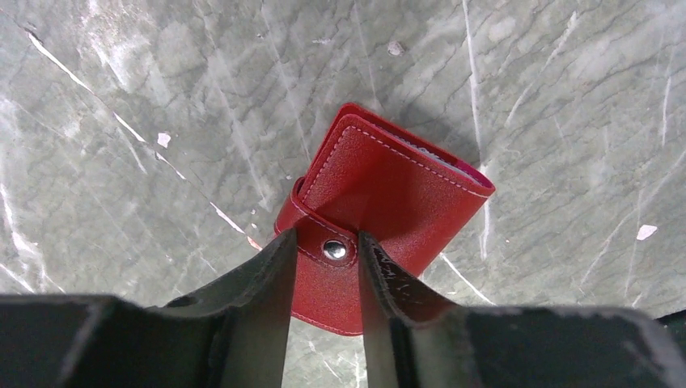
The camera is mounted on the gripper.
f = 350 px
### Could you estimate how far the spot at (74,210) is from the camera, in mm? Number only.
186

### Tell me how far it is between the spot at (94,29) and the spot at (177,31). Give it in mm. Number only.
34

### Looking at this photo, what's the depth of the spot at (248,274), in mm? Number only.
94

